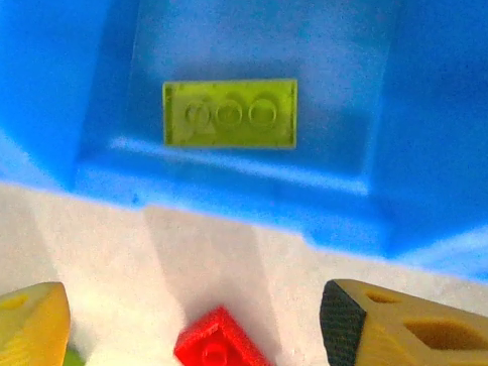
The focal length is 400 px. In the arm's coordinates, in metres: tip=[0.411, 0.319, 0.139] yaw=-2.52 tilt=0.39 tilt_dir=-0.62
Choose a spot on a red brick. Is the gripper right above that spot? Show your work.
Red brick: pixel (224, 364)
Where the gripper would land: (217, 224)
Error right in the image ≈ 0.000 m
Error up in the image ≈ -0.082 m
Image right, in the arm's axes = (cos(yaw), sin(yaw)) = (cos(-2.52), sin(-2.52)) = (-0.813, -0.582)
Image up, in the arm's axes = (-sin(yaw), cos(yaw)) = (0.582, -0.813)
Move = error right * image right + error up * image up = 0.000 * (-0.813, -0.582) + (-0.082) * (0.582, -0.813) = (-0.048, 0.067) m
Target = tip + move = (0.411, 0.319) + (-0.048, 0.067) = (0.363, 0.386) m
Length of the move = sqrt((-0.048)^2 + 0.067^2) = 0.082 m
Lined up (within 0.02 m)? 0.082 >= 0.02, so no
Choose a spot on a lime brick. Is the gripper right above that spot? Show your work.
Lime brick: pixel (229, 113)
Where the gripper would land: (217, 224)
Error right in the image ≈ 0.003 m
Error up in the image ≈ 0.046 m
Image right, in the arm's axes = (cos(yaw), sin(yaw)) = (cos(-2.52), sin(-2.52)) = (-0.813, -0.582)
Image up, in the arm's axes = (-sin(yaw), cos(yaw)) = (0.582, -0.813)
Move = error right * image right + error up * image up = 0.003 * (-0.813, -0.582) + 0.046 * (0.582, -0.813) = (0.024, -0.039) m
Target = tip + move = (0.411, 0.319) + (0.024, -0.039) = (0.435, 0.280) m
Length of the move = sqrt(0.024^2 + (-0.039)^2) = 0.046 m
Lined up (within 0.02 m)? 0.046 >= 0.02, so no
